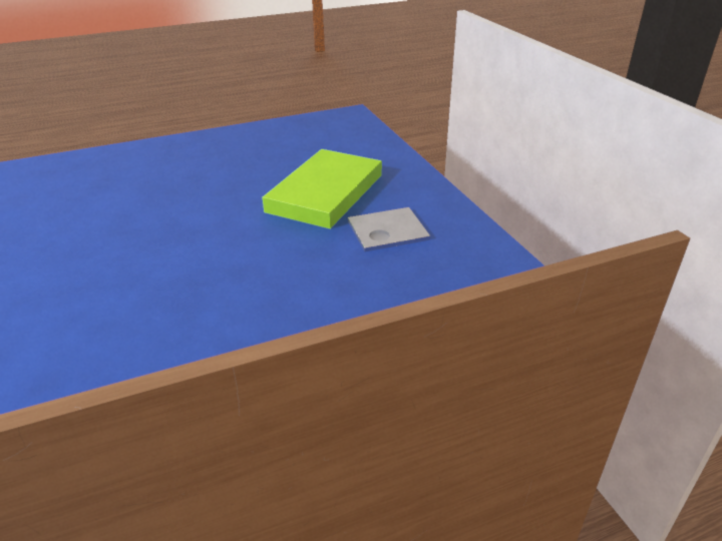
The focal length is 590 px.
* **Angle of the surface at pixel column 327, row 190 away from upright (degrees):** 90
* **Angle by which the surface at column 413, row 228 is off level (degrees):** 0
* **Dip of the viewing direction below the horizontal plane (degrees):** 36
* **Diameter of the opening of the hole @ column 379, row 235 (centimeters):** 4
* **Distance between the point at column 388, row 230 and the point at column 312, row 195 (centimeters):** 16
